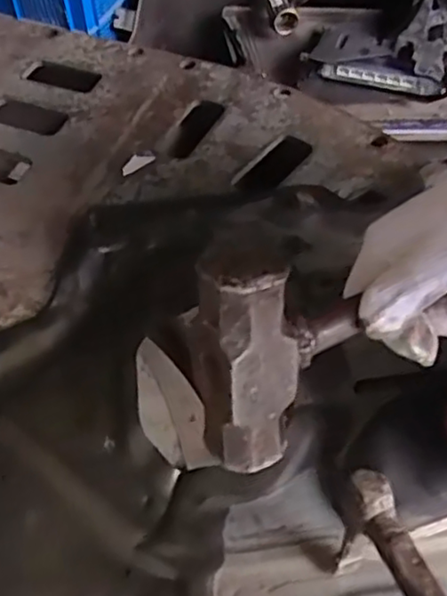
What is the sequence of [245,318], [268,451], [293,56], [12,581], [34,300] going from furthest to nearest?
[293,56], [34,300], [12,581], [268,451], [245,318]

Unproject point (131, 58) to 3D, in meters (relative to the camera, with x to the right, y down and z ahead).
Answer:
(-0.139, -0.362, 0.919)

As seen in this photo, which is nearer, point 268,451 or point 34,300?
point 268,451

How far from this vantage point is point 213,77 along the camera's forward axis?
890 mm

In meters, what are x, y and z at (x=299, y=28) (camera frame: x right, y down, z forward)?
(0.196, -0.692, 1.581)

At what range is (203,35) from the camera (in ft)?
6.034

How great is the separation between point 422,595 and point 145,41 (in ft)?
5.383

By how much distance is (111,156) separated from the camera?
79.3cm

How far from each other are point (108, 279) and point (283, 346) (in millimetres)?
373

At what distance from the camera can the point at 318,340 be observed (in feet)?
1.186

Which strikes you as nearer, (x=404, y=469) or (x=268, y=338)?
(x=268, y=338)

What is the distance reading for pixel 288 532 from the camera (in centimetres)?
54.3

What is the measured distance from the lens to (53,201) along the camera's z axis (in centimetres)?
74.5

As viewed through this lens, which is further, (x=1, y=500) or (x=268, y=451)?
(x=1, y=500)

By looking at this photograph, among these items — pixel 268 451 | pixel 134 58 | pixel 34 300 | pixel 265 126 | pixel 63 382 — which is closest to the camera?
pixel 268 451

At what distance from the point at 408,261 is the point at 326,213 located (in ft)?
1.142

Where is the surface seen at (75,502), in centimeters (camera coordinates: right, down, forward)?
(-12.4, 16.6, 55.7)

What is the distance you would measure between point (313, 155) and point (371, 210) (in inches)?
4.74

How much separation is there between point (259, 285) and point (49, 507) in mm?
346

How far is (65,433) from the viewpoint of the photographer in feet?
1.923

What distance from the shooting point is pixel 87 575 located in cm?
52.7

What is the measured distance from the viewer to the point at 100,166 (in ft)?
2.565

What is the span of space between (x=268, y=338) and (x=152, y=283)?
0.352 m
